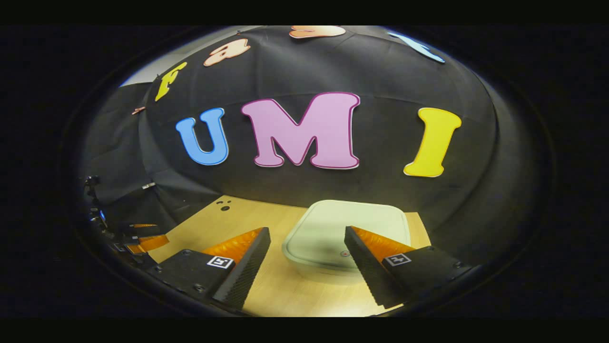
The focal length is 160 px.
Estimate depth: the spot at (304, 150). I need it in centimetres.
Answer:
46.8 centimetres.
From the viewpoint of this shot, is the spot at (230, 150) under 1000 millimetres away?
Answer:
Yes.
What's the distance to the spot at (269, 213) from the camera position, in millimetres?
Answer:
753 millimetres.
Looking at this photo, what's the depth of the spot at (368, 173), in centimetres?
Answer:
46.5 centimetres.
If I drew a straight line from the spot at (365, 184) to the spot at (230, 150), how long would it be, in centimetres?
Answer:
53.8 centimetres.
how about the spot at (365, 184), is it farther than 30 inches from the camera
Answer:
No.
